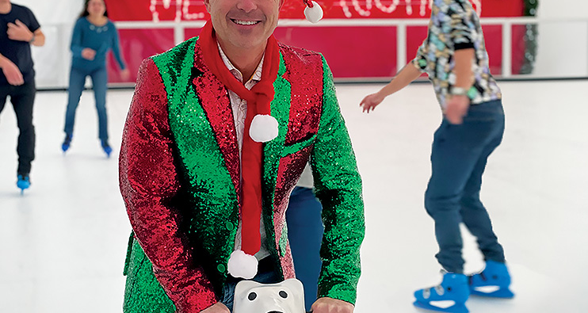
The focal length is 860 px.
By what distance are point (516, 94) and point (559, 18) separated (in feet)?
9.80

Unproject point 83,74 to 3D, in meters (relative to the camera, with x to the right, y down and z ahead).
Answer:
(-1.73, -0.67, 7.03)

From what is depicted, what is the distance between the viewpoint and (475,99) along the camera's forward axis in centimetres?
299

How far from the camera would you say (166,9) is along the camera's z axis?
1422 cm

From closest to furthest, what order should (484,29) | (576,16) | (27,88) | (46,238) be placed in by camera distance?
(46,238) < (27,88) < (484,29) < (576,16)

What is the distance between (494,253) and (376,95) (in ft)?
2.49

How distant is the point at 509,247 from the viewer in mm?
4060

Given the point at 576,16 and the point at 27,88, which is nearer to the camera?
the point at 27,88

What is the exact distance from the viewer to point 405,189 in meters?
5.36

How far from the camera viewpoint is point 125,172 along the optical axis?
4.57ft

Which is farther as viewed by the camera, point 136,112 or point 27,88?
point 27,88

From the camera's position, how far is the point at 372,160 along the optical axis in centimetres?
641

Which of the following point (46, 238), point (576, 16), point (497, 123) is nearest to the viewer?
point (497, 123)

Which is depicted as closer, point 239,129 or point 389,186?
point 239,129

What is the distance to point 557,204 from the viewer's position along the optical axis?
493 centimetres

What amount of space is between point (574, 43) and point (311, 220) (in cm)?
1234

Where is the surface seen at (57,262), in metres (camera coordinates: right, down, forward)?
(-1.05, 0.47, 3.80)

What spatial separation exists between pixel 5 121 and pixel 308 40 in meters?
5.35

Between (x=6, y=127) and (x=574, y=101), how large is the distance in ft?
21.5

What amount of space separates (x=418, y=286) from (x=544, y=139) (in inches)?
168

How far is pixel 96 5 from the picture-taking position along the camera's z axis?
7.02m

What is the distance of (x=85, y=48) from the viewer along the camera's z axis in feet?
22.6

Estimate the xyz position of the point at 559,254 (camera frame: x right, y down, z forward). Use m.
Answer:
(1.18, 0.44, 3.92)
